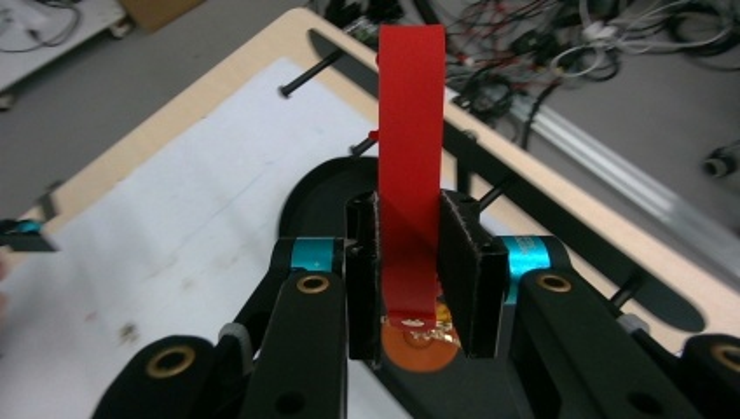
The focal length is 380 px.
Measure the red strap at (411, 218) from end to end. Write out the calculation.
Real size ≈ 9.3 cm
Edge pixels: (411, 27), (411, 329)
Size in the image = 329 - 27 = 302 px
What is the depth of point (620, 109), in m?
1.10
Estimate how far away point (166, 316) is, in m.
0.38
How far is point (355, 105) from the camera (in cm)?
44.8
